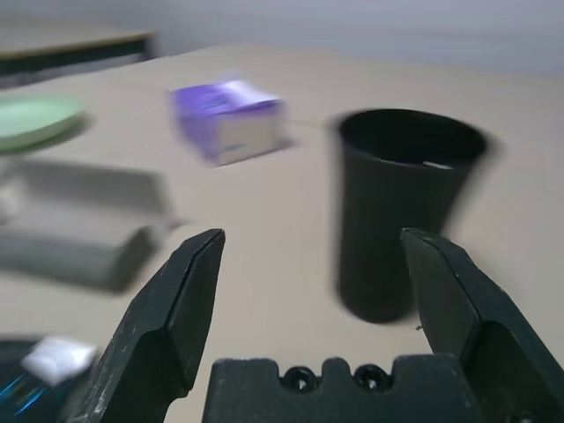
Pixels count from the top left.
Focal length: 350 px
- If I'm looking through this camera, how far away is point (x=140, y=176)?
[A] 11.1 inches
[B] 21.2 inches
- A
- Give me the depth of point (x=322, y=62).
[A] 35.9 inches
[B] 78.0 inches
[C] 16.6 inches
- A
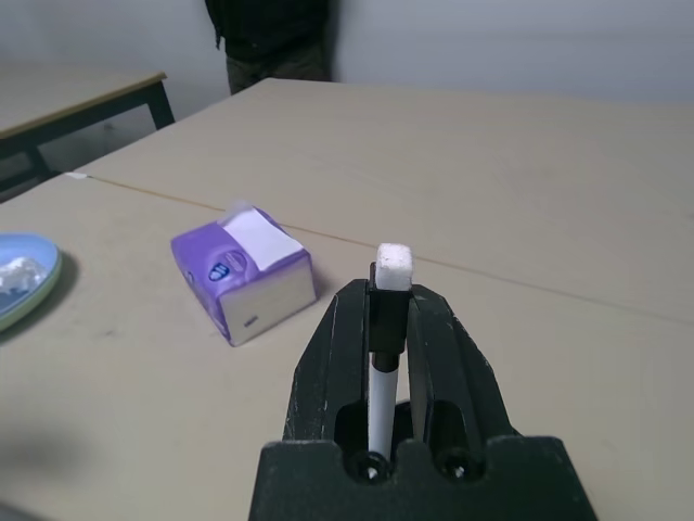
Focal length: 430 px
- If I'm looking through this camera, how far away is point (x=323, y=347)?
[A] 1.0 inches
[B] 0.5 inches
[C] 3.9 inches
[D] 1.9 inches
- C
- Give me the depth of point (x=313, y=18).
[A] 80.1 inches
[B] 51.7 inches
- B
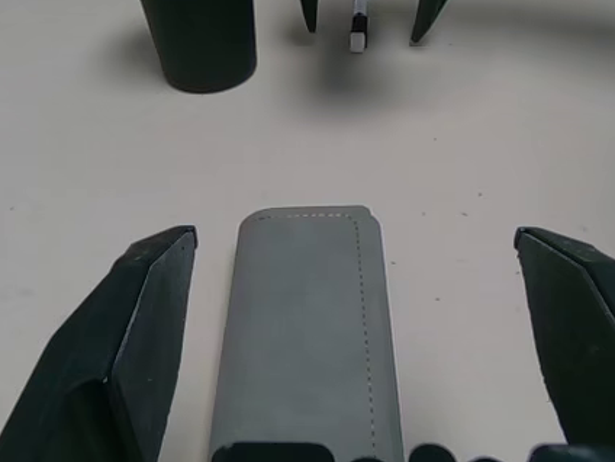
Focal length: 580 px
- If I'm looking through this camera, how far away is point (x=573, y=381)?
[A] 8.4 inches
[B] 18.4 inches
[C] 1.7 inches
[D] 3.8 inches
- D
- Give me the depth of point (x=31, y=16).
[A] 17.3 inches
[B] 9.4 inches
[C] 31.7 inches
- A
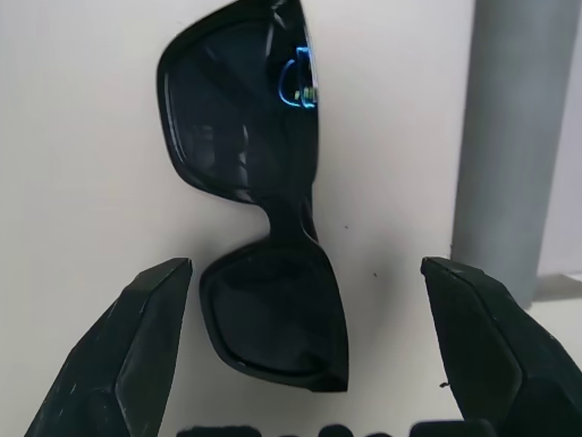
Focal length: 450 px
- If I'm looking through this camera, how far away is point (x=49, y=202)?
[A] 5.8 inches
[B] 1.2 inches
[C] 2.7 inches
- A
- Give me the depth of point (x=264, y=83).
[A] 9.6 inches
[B] 5.8 inches
- B
